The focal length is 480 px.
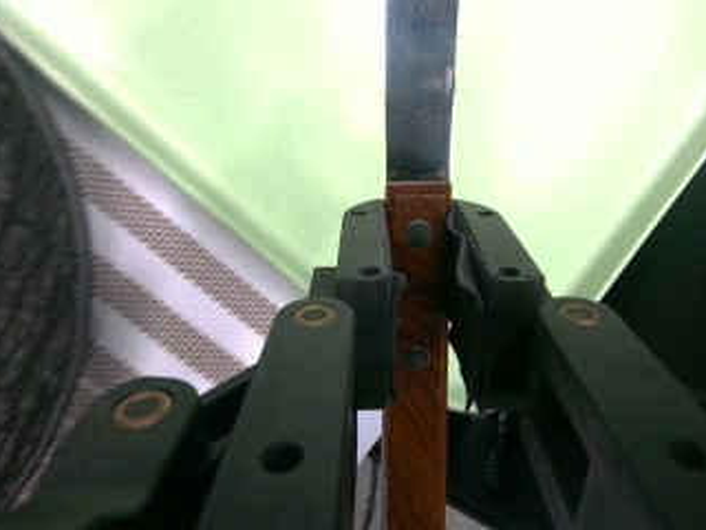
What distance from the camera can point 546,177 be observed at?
18.9 centimetres

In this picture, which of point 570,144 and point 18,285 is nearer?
point 18,285

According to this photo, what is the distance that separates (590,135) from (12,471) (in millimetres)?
229

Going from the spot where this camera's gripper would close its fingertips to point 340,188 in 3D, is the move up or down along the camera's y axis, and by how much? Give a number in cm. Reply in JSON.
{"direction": "up", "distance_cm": 3.3}

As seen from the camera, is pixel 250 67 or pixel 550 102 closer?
pixel 250 67

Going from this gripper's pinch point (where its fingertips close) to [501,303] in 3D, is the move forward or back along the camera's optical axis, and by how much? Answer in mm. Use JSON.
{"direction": "back", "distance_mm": 32}

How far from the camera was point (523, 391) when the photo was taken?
0.272 feet

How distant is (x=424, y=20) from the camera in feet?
0.29

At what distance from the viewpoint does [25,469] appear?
137 mm

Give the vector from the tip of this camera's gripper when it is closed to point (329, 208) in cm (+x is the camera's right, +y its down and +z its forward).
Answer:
(-2.5, -2.6, 5.6)

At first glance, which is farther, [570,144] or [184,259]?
[570,144]

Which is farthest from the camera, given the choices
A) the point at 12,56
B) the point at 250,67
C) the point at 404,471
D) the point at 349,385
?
the point at 250,67

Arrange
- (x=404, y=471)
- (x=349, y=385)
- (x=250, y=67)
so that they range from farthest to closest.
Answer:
(x=250, y=67), (x=404, y=471), (x=349, y=385)

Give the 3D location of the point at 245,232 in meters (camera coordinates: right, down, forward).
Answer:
(-0.035, -0.010, 0.158)

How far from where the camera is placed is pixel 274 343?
71 mm

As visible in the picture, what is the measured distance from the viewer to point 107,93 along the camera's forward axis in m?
0.15

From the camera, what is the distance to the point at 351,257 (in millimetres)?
88

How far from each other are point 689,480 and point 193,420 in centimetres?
5.6

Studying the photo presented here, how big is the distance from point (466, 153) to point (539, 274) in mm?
109

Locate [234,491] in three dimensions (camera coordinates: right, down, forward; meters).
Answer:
(-0.012, 0.023, 0.049)

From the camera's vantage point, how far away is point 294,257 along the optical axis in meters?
0.17

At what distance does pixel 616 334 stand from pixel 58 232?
0.454ft

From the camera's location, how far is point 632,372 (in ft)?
0.20

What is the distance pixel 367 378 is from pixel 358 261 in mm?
21

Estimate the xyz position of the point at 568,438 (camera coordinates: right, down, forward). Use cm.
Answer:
(3.3, 2.7, 7.1)

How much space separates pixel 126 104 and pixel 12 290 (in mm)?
63

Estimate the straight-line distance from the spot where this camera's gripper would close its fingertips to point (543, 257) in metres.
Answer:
0.10
